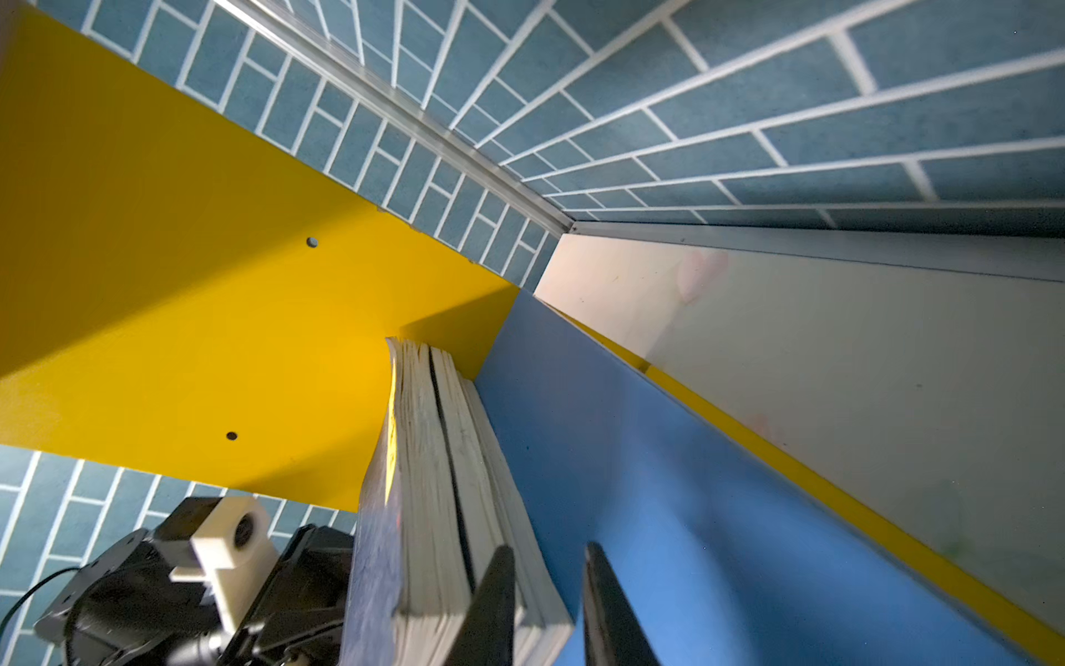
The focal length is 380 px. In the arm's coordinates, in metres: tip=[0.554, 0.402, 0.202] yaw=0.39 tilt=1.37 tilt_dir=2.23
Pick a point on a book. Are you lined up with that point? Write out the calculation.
Book: pixel (441, 509)
Going straight down, the gripper lands at: (636, 588)
Error right in the image: about -0.047 m
Error up in the image: about 0.026 m
Image right, in the arm's axes = (cos(yaw), sin(yaw)) = (cos(0.39), sin(0.39)) = (0.925, 0.380)
Image up, in the arm's axes = (-sin(yaw), cos(yaw)) = (-0.380, 0.925)
Move = error right * image right + error up * image up = -0.047 * (0.925, 0.380) + 0.026 * (-0.380, 0.925) = (-0.053, 0.006) m
Target = tip + move = (0.554, 0.402) + (-0.053, 0.006) = (0.501, 0.408) m
Length of the move = sqrt((-0.053)^2 + 0.006^2) = 0.053 m
Lined up (within 0.02 m)? 0.053 >= 0.02, so no
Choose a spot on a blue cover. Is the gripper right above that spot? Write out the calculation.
Blue cover: pixel (752, 581)
Going straight down, the gripper lands at: (636, 588)
Error right in the image: about 0.034 m
Error up in the image: about -0.006 m
Image right, in the arm's axes = (cos(yaw), sin(yaw)) = (cos(0.39), sin(0.39)) = (0.925, 0.380)
Image up, in the arm's axes = (-sin(yaw), cos(yaw)) = (-0.380, 0.925)
Move = error right * image right + error up * image up = 0.034 * (0.925, 0.380) + (-0.006) * (-0.380, 0.925) = (0.034, 0.007) m
Target = tip + move = (0.554, 0.402) + (0.034, 0.007) = (0.588, 0.409) m
Length of the move = sqrt(0.034^2 + 0.007^2) = 0.035 m
Lined up (within 0.02 m)? 0.035 >= 0.02, so no
